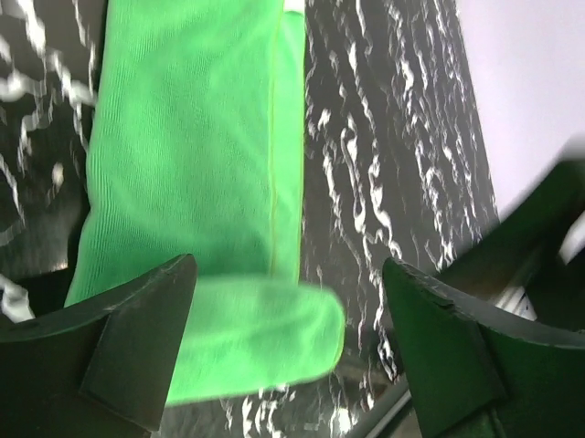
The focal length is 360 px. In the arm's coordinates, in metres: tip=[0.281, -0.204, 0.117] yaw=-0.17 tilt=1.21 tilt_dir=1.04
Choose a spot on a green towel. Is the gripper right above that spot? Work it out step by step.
Green towel: pixel (196, 154)
Going straight down, the gripper lands at: (177, 276)
Offset right in the image ≈ 0.004 m
Offset up in the image ≈ 0.081 m
Image right, in the arm's axes = (cos(yaw), sin(yaw)) = (cos(-0.17), sin(-0.17)) = (0.986, -0.169)
Image up, in the arm's axes = (-sin(yaw), cos(yaw)) = (0.169, 0.986)
Move = offset right · image right + offset up · image up = 0.004 · (0.986, -0.169) + 0.081 · (0.169, 0.986) = (0.018, 0.079) m
Target = tip + move = (0.281, -0.204) + (0.018, 0.079) = (0.299, -0.125) m
Distance to move = √(0.018² + 0.079²) = 0.081 m
Lined up (within 0.02 m)? 0.081 ≥ 0.02, so no
